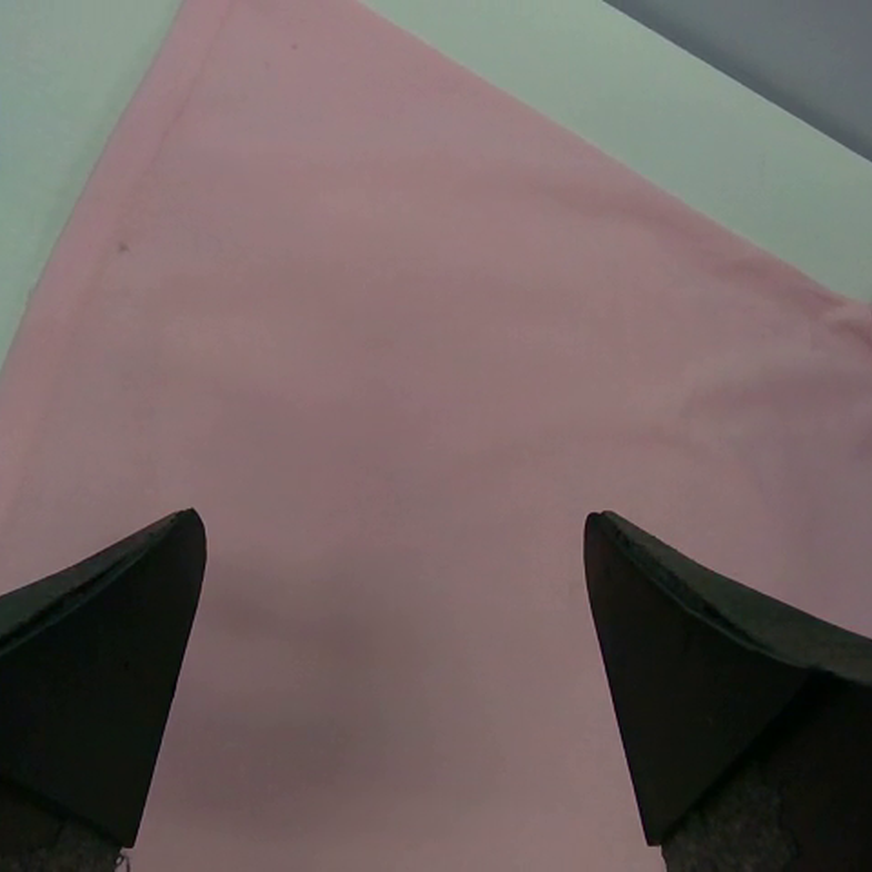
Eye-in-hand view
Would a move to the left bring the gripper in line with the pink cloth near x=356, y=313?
yes
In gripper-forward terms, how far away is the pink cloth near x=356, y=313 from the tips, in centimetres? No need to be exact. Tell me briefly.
14 cm more.
